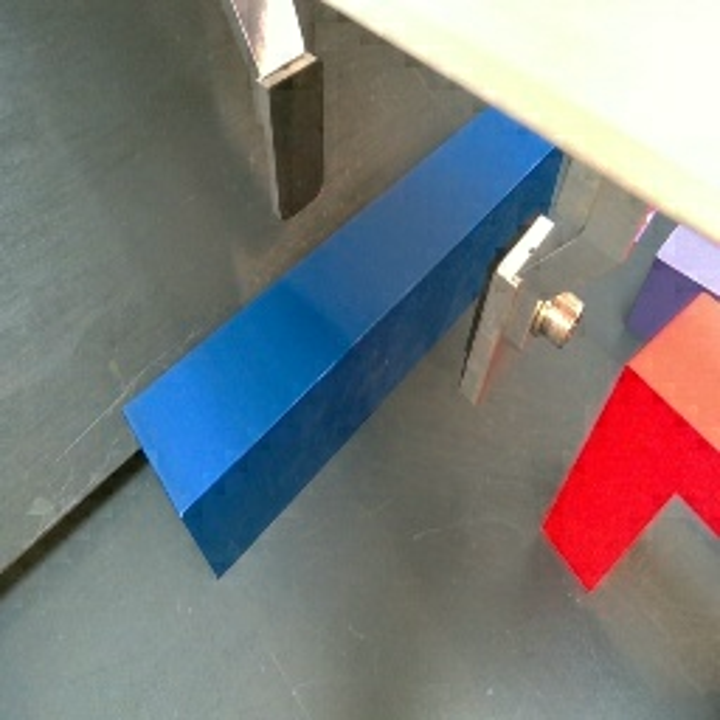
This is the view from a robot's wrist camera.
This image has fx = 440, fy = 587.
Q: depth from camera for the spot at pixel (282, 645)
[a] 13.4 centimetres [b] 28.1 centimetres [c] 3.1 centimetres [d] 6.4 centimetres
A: [a] 13.4 centimetres
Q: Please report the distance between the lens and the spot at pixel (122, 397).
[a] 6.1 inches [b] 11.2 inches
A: [a] 6.1 inches
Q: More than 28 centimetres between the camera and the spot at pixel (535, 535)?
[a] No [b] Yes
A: [a] No
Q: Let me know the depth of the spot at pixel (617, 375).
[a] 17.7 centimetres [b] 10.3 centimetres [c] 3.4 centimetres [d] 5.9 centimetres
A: [a] 17.7 centimetres
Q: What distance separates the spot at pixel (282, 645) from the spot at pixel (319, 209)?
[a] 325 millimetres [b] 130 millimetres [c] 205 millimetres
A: [b] 130 millimetres
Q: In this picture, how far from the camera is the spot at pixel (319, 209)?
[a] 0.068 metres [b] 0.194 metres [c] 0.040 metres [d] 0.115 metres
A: [b] 0.194 metres
